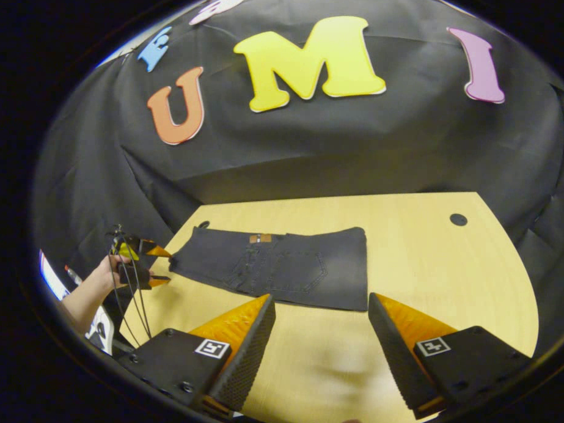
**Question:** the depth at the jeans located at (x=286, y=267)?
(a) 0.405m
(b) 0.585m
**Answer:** (a) 0.405m

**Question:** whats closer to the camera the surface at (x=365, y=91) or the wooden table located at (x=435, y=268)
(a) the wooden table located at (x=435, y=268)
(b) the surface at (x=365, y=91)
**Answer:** (a) the wooden table located at (x=435, y=268)

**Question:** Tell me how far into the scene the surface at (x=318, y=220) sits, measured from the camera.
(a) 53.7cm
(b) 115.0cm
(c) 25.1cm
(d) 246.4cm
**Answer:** (a) 53.7cm

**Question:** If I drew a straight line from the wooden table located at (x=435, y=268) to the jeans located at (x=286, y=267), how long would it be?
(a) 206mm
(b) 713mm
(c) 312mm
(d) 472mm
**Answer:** (c) 312mm

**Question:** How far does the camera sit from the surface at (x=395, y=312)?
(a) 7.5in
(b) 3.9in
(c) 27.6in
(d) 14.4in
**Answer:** (b) 3.9in

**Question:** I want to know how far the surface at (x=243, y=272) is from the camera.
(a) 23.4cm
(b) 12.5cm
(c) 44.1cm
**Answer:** (c) 44.1cm

